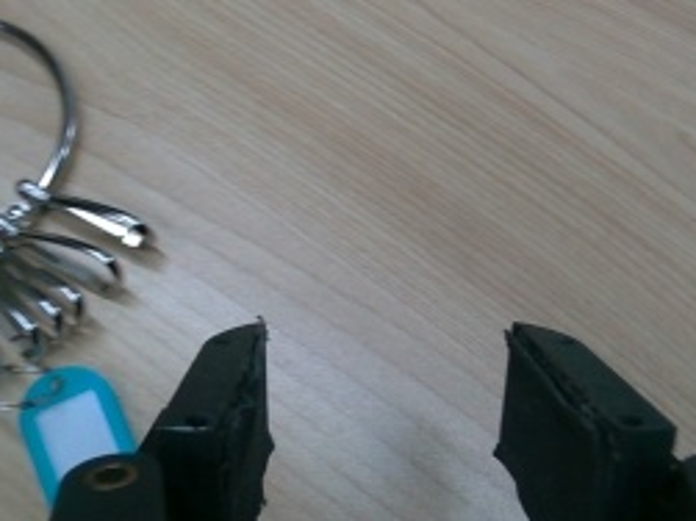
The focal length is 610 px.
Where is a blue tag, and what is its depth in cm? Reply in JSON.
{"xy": [76, 428], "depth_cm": 13.5}
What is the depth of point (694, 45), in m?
0.187
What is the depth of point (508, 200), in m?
0.165
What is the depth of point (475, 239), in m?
0.161
